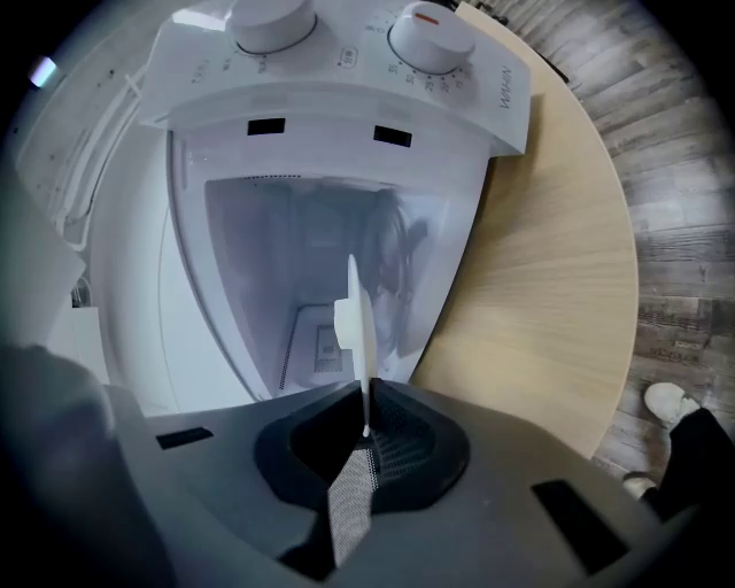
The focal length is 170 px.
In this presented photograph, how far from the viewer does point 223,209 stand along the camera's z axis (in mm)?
108

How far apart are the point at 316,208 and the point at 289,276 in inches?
6.29

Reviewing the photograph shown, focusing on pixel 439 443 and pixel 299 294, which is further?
pixel 299 294

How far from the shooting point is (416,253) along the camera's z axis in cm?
17.0

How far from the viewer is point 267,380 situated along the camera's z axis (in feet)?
0.668

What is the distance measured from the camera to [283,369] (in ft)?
0.877

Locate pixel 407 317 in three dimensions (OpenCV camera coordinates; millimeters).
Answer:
(43, 25, 188)

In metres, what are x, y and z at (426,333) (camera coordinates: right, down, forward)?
(0.069, 0.046, 0.195)

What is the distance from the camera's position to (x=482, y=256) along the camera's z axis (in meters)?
0.137

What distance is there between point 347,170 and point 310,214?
264 millimetres

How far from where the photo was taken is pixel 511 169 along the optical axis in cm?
9.6

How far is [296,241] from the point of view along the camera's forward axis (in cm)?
35.2

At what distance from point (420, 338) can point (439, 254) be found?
10.3 centimetres

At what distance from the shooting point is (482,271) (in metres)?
0.138

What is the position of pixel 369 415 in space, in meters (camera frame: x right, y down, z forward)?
(0.001, 0.077, 0.098)

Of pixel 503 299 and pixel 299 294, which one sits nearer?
pixel 503 299

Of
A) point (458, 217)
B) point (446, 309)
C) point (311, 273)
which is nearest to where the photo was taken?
point (458, 217)

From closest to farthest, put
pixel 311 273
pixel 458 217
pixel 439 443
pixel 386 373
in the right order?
pixel 439 443 → pixel 458 217 → pixel 386 373 → pixel 311 273

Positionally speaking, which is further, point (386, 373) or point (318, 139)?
point (386, 373)

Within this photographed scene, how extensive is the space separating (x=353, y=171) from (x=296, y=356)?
12.18 inches

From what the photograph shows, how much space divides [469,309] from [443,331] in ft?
0.159

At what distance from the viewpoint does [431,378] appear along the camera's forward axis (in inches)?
8.24

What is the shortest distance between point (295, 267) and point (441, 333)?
33.2cm
